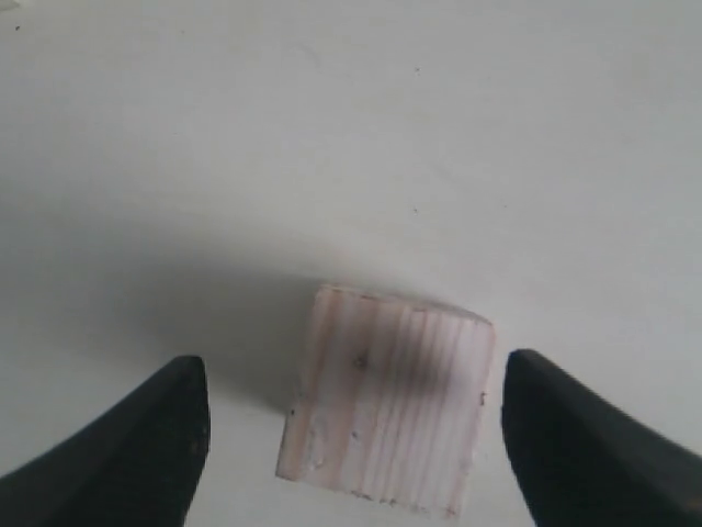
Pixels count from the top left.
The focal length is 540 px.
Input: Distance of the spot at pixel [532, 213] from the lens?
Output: 18.4 cm
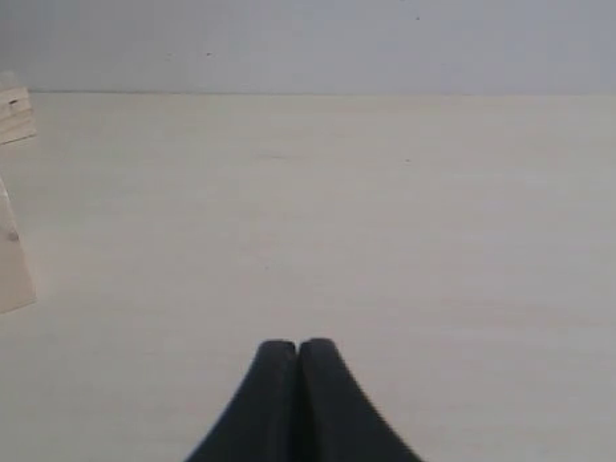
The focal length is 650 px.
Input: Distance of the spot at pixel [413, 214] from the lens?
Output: 49.5 cm
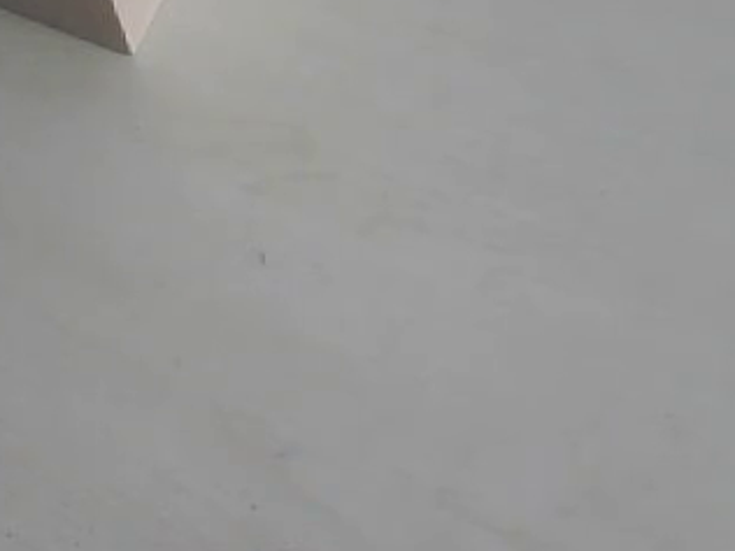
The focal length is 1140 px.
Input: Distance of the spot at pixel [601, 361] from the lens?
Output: 30.3 cm
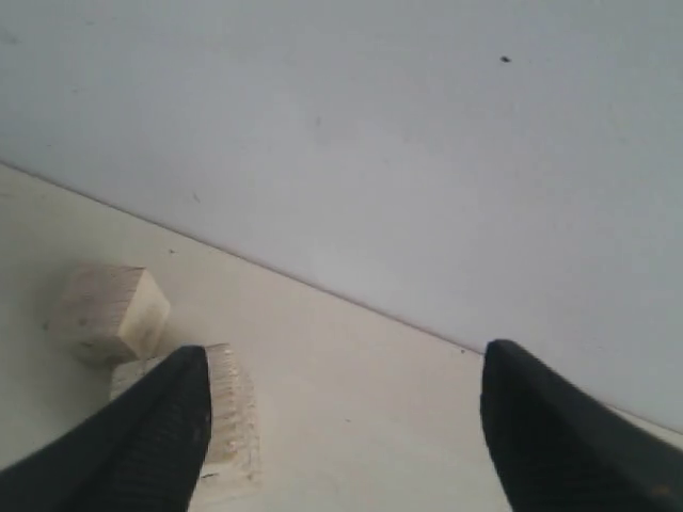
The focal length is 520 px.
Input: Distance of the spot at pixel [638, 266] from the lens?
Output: 17.1 cm
